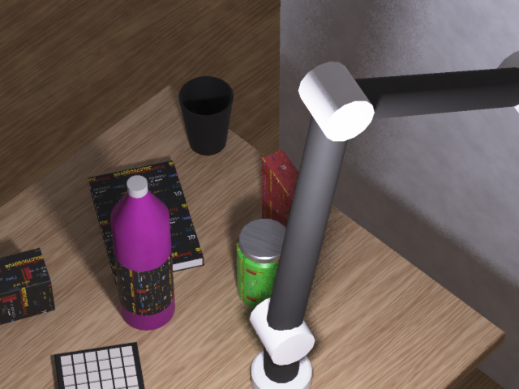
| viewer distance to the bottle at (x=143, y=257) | 2.70 m |
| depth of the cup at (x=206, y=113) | 3.10 m |
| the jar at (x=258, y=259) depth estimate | 2.77 m |
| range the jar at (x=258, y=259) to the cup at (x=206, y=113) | 0.41 m |
